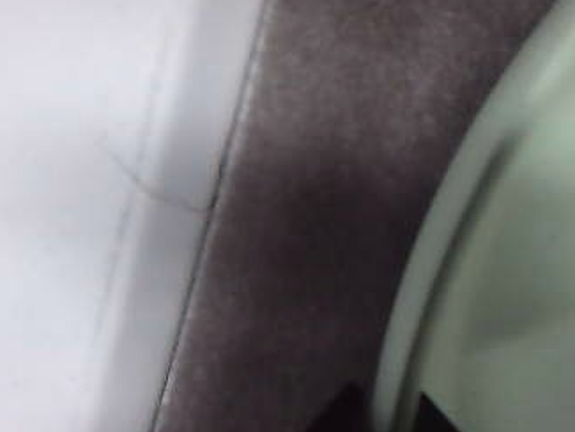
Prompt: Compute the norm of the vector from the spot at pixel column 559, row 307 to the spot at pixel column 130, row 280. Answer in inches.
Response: around 3.3 inches

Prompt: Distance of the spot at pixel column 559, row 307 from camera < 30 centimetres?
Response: yes

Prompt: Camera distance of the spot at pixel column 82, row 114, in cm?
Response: around 15.3 centimetres

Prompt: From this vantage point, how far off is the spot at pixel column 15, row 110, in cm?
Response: around 15.0 centimetres

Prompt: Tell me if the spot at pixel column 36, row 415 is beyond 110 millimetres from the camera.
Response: yes

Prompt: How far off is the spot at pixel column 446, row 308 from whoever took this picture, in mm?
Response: around 128 millimetres

